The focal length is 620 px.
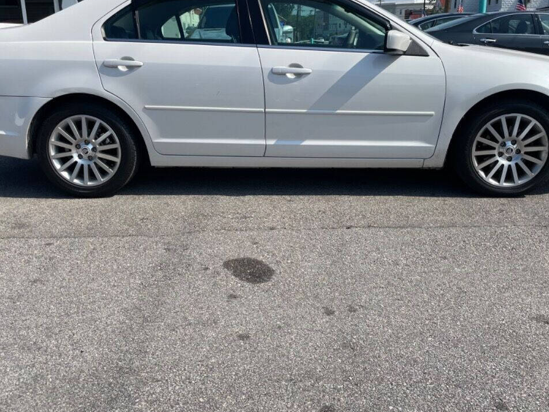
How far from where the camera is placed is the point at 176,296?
335 cm

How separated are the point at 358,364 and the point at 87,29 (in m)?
3.40

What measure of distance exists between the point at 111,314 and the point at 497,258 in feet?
7.75

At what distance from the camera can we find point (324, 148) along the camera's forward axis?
4.83 m

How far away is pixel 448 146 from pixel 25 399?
12.0ft

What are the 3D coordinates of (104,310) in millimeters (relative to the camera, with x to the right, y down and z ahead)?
(-878, 540, 3187)

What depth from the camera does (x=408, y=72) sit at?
15.3 feet

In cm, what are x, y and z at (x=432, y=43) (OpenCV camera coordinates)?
(122, -126, 476)

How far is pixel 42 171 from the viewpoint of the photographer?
5.41 m

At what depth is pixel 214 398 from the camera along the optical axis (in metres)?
2.49

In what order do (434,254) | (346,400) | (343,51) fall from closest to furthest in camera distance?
(346,400), (434,254), (343,51)

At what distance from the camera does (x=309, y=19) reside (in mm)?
4758

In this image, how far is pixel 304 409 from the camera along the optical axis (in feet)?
7.99

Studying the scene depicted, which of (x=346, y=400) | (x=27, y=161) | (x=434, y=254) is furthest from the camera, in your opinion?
(x=27, y=161)

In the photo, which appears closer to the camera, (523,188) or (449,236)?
(449,236)

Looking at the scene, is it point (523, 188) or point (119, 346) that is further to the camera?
point (523, 188)

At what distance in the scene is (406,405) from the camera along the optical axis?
2461 millimetres

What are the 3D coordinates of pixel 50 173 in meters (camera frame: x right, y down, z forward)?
(-1.79, -0.26, 4.91)

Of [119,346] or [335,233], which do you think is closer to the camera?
[119,346]

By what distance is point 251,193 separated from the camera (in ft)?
17.0

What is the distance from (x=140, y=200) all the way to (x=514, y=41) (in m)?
8.23

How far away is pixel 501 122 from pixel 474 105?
0.82ft

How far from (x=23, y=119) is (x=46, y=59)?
1.66ft
